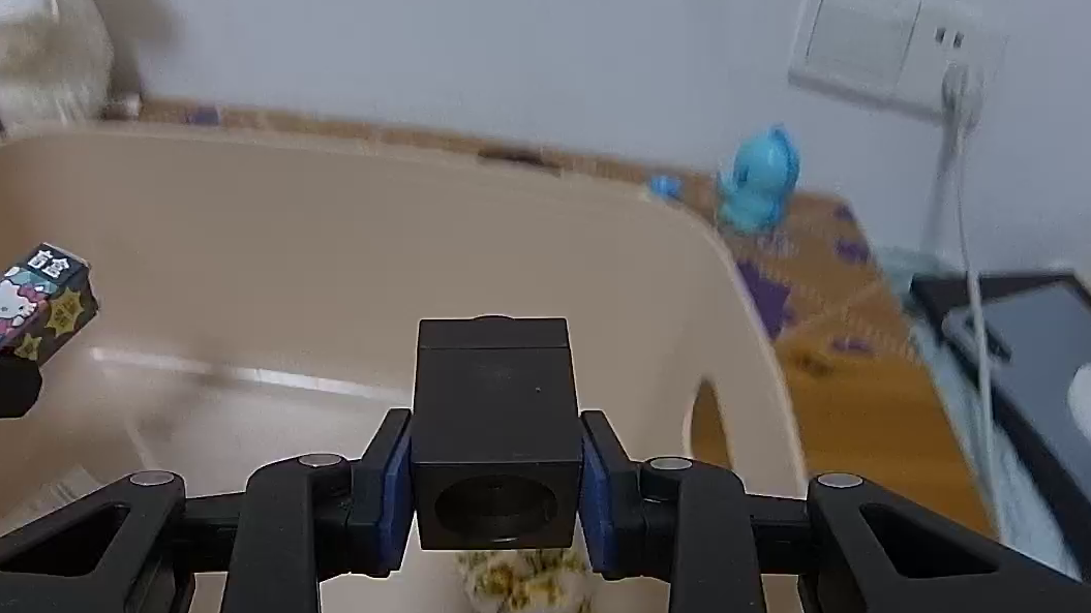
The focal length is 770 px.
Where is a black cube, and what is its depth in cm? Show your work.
Pixel: (493, 415)
Edge pixels: (412, 432), (579, 432)
Apparent span = 579 − 412 = 167 px
Physical span ≈ 2.8 cm
Depth = focal length × physical span ÷ apparent span = 770 × 2.8 ÷ 167 = 12.9 cm
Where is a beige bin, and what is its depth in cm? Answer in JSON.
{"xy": [264, 275], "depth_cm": 33.0}
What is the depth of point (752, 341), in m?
0.229
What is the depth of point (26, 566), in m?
0.069
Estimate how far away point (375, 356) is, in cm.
34.3
